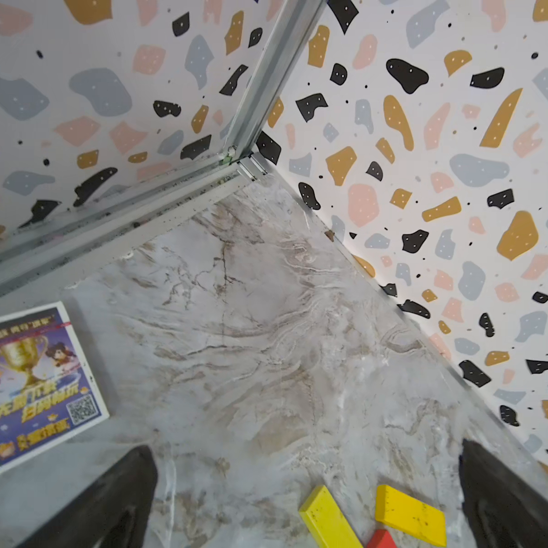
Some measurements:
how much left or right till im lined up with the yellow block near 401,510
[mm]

Right 97mm

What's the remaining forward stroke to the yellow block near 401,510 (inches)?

4.7in

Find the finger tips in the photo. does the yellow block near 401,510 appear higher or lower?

Lower

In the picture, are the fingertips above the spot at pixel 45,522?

Yes

